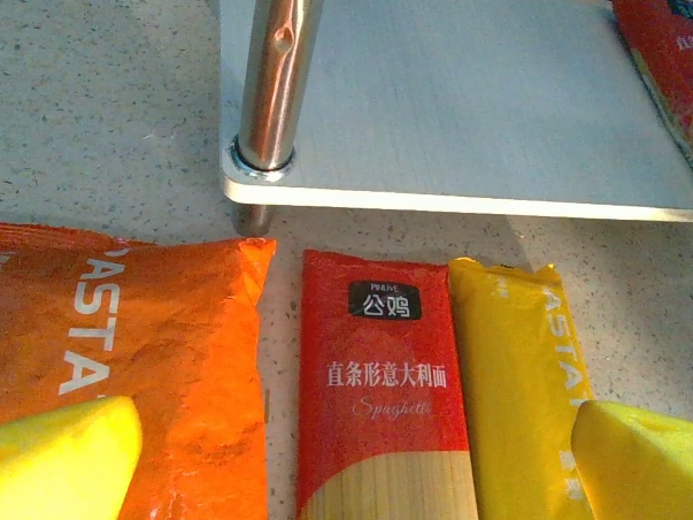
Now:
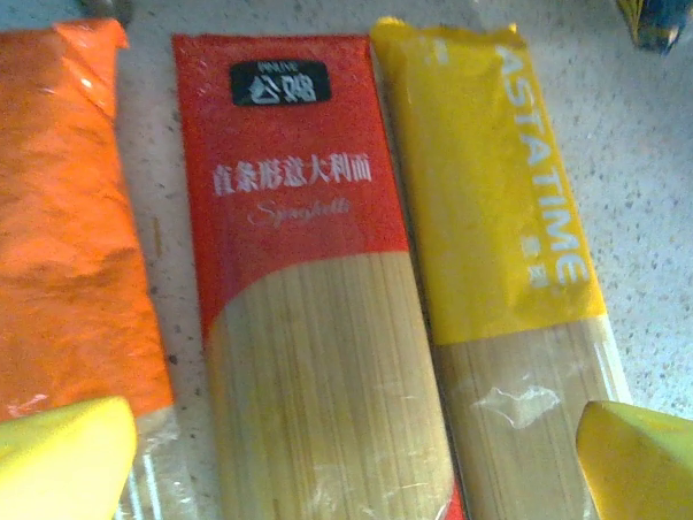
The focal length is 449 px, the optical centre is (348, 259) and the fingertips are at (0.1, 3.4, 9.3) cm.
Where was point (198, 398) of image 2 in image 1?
out of view
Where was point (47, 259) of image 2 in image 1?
[209, 430]
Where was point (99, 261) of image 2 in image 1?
[240, 433]
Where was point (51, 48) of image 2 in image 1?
[235, 262]
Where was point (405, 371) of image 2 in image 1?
out of view
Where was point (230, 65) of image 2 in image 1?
[349, 281]
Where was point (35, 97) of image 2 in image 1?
[221, 300]
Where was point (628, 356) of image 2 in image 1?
out of view
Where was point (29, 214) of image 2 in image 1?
[204, 392]
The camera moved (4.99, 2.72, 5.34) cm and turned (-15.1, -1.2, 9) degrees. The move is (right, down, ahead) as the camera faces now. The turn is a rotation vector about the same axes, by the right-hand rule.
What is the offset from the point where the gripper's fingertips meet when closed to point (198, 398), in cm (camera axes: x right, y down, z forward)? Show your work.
Match in image 1: out of view, so can't triangulate
Estimated depth ≈ 17.3 cm
Right of the camera = (x - centre x) · depth / focal length = (198 - 348) · 17.3 / 449 = -5.8 cm
Down from the camera = (y - centre y) · depth / focal length = (398 - 259) · 17.3 / 449 = 5.4 cm
From the fingertips = (right, down, depth) - fingertips = (-5.8, 5.4, 17.3) - (0.1, 3.4, 9.3) = (-5.9, 2.0, 8.0) cm
Would the fingertips close on that exact spot? no
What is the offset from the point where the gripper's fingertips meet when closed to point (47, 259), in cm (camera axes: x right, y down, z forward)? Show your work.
Match in image 1: (209, 430)
Lens distortion: small
With the camera's turn undone = (209, 430) rotated by (15.1, 1.2, -9) degrees = (245, 321)
Shift in x = 245 - 47 = 198 px
Pixels from centre = 245 - 348 = -103 px
Depth = (focal length · move right - pixels from centre · move ahead) / shift = (449 · 4.99 - (-103) · 5.34) / 198 = (2240.51 - (-550.02)) / 198 = 2790.53 / 198 = 14.1 cm
Right of the camera = (x - centre x) · depth / focal length = (47 - 348) · 14.1 / 449 = -9.5 cm
Down from the camera = (y - centre y) · depth / focal length = (259 - 259) · 14.1 / 449 = 0.0 cm
From the fingertips = (right, down, depth) - fingertips = (-9.5, 0.0, 14.1) - (0.1, 3.4, 9.3) = (-9.6, -3.4, 4.8) cm
Would the fingertips close on that exact spot? no
